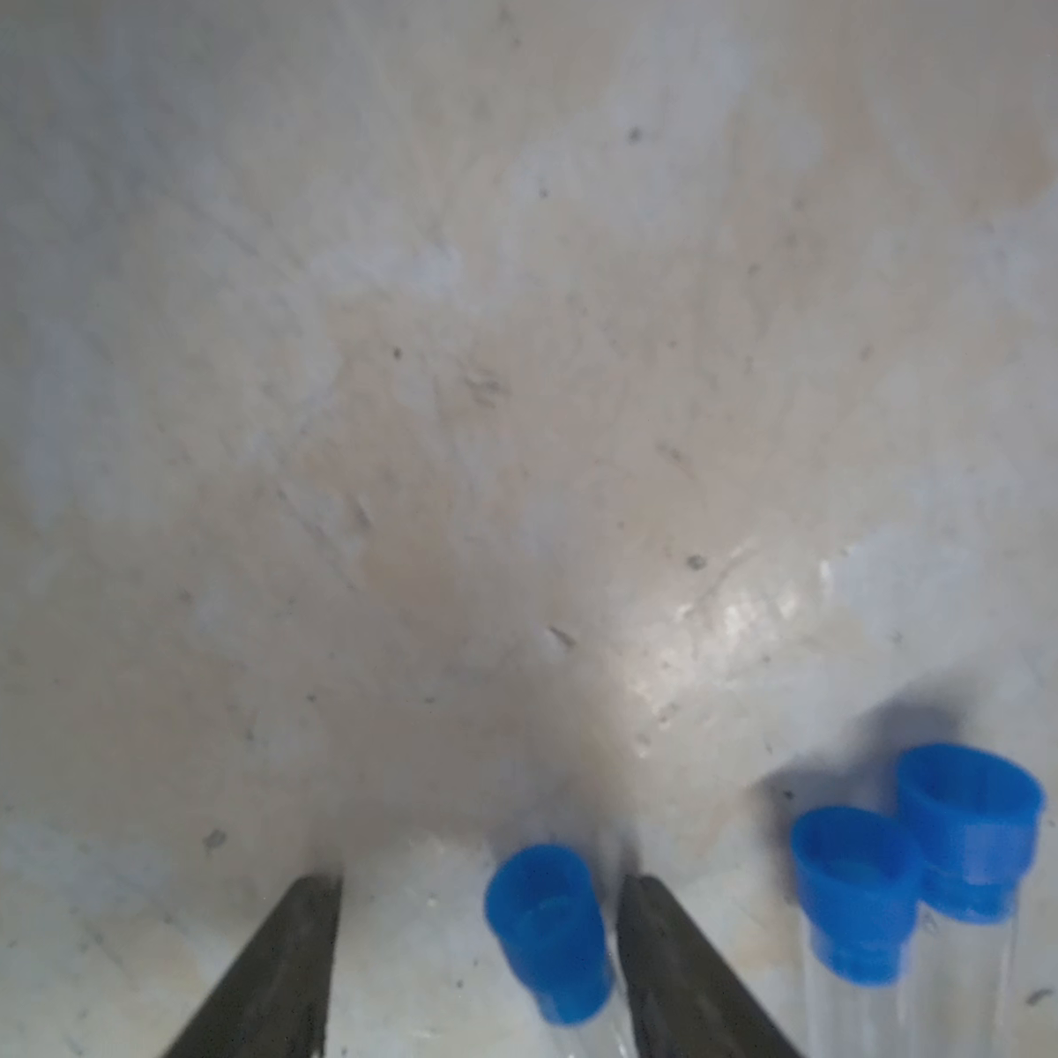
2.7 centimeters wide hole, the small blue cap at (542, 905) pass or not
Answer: yes
